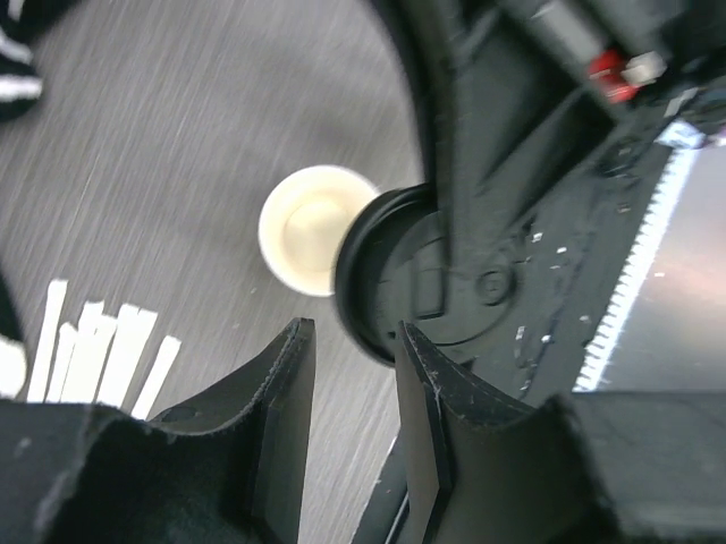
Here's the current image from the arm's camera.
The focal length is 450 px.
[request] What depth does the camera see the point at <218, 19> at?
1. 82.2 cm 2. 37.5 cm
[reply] 2.
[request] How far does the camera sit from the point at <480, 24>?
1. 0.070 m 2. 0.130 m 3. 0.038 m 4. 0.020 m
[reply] 2.
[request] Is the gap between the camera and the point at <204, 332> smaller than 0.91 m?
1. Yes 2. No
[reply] 1.
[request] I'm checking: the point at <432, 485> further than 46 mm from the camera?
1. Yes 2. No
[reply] 1.
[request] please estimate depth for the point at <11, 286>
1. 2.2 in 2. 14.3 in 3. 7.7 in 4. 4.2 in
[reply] 2.
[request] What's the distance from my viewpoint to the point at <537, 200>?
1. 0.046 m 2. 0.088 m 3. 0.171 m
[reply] 3.
